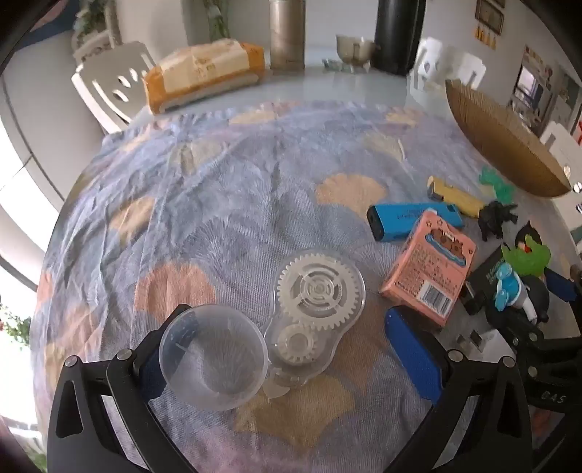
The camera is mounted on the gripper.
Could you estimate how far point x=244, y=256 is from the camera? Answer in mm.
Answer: 128 mm
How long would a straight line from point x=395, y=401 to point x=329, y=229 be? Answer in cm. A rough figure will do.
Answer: 11 cm
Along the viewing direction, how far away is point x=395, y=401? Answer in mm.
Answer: 83 mm
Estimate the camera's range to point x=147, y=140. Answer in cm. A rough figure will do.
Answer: 21 cm
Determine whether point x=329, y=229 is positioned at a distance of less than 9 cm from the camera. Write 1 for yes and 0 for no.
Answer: 0
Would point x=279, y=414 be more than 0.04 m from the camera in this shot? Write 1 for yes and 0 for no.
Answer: 1
